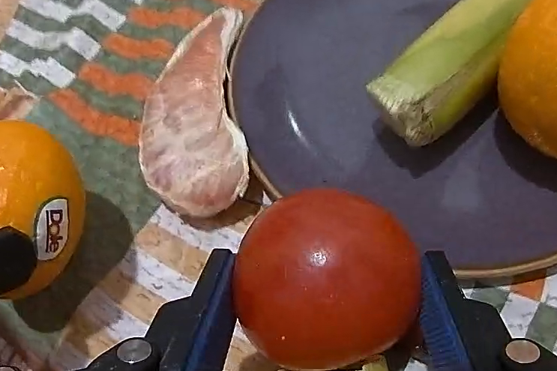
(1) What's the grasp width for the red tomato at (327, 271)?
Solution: The red tomato at (327, 271): about 4.4 cm.
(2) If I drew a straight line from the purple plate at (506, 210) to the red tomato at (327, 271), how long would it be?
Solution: Around 8.9 cm.
